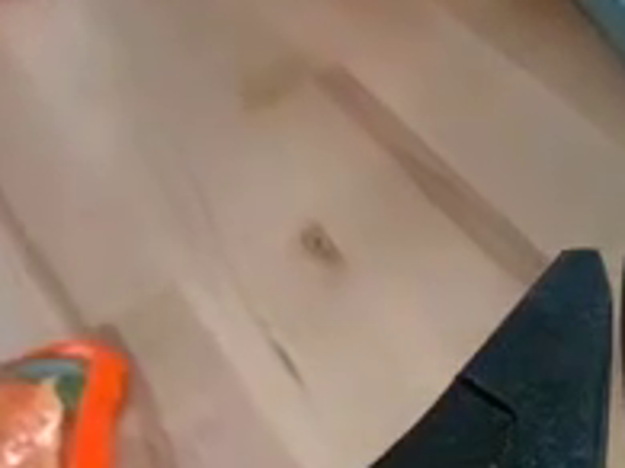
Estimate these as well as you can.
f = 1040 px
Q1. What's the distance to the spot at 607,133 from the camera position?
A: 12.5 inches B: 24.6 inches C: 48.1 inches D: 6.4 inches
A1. A

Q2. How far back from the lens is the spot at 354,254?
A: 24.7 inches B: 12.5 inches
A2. B

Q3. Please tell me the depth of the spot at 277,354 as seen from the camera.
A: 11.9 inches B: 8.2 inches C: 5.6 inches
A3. A

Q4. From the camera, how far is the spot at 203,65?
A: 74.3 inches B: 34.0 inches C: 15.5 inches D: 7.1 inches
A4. C

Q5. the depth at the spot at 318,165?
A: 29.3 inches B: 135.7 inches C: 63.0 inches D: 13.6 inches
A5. D

